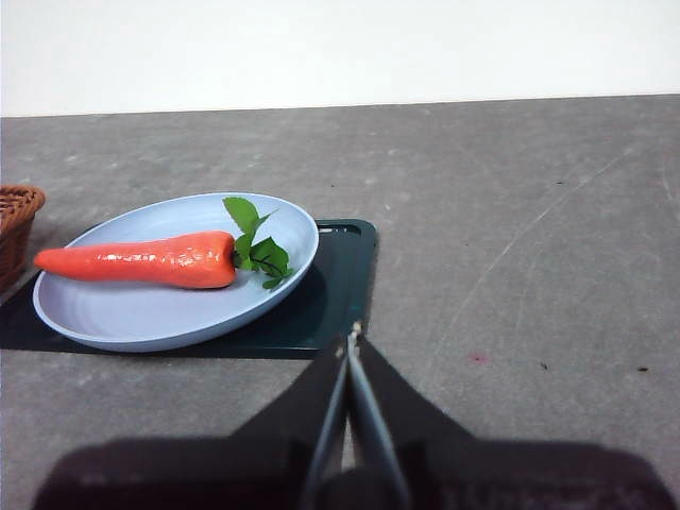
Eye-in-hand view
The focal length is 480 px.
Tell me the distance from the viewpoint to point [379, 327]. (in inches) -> The estimated depth of point [379, 327] from the camera is 12.5 in.
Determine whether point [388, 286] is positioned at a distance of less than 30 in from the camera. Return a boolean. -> true
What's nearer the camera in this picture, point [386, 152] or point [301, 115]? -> Comparing point [386, 152] with point [301, 115], the nearer to the camera is point [386, 152].
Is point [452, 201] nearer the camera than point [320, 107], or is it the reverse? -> Comparing point [452, 201] with point [320, 107], the nearer to the camera is point [452, 201].
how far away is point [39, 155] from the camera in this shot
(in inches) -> From the viewpoint of this photo, point [39, 155] is 26.0 in away.
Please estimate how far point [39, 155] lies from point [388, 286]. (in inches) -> The direct distance between point [39, 155] and point [388, 286] works out to 22.4 in.
